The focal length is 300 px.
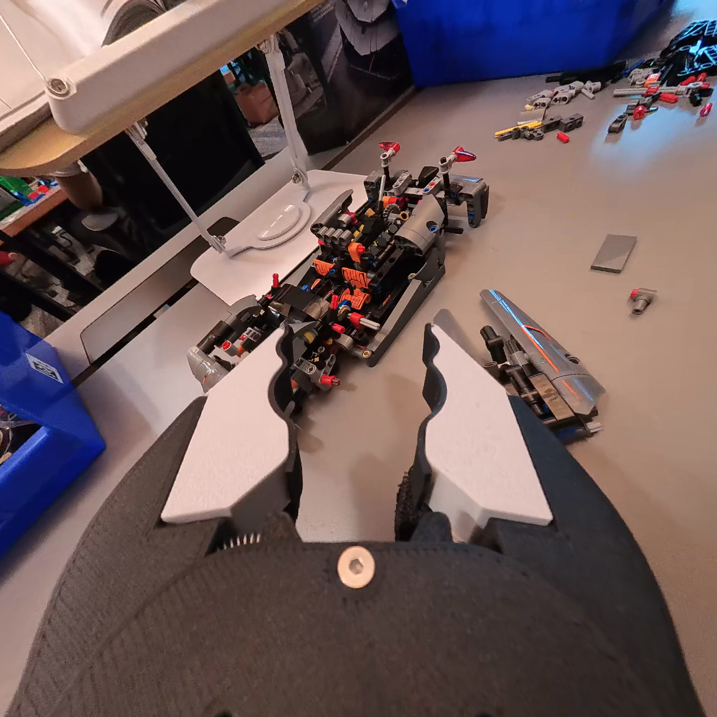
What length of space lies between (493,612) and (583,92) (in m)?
0.459

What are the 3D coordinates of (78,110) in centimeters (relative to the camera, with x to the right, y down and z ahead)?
(-17.9, -15.8, 19.2)

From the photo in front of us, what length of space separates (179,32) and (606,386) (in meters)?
0.344

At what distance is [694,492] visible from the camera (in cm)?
12.5

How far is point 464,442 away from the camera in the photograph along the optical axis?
0.076 meters

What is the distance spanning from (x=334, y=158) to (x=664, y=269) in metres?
0.406

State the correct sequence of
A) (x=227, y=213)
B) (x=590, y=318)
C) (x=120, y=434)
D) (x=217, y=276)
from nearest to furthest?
(x=590, y=318)
(x=120, y=434)
(x=217, y=276)
(x=227, y=213)

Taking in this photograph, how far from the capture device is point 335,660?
0.132 ft

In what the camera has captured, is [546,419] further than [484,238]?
No

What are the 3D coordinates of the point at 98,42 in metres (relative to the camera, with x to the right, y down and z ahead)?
(-0.166, -0.201, 0.191)

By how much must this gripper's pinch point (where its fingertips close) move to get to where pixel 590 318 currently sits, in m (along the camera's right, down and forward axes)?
(0.139, -0.009, 0.029)

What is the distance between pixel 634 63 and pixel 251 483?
20.33 inches

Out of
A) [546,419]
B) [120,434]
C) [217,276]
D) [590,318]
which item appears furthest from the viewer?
[217,276]

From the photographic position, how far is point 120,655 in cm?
4.1

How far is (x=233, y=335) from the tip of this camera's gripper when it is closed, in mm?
106

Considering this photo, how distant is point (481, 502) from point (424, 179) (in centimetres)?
28.3

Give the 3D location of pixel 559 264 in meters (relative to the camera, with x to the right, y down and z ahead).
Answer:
(0.139, -0.065, 0.208)

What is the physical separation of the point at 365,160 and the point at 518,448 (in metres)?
0.432

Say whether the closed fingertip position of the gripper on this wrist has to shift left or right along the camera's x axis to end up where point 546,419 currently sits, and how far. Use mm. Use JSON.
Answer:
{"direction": "right", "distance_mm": 86}

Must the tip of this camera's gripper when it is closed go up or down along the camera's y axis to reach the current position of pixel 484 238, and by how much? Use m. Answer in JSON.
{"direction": "up", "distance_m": 0.084}

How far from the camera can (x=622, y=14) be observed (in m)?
0.284

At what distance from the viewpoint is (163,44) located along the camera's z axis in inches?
7.85

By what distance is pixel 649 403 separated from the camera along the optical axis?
0.484 feet

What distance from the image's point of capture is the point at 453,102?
40.7 cm

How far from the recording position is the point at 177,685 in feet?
0.125

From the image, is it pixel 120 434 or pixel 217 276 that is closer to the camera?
pixel 120 434
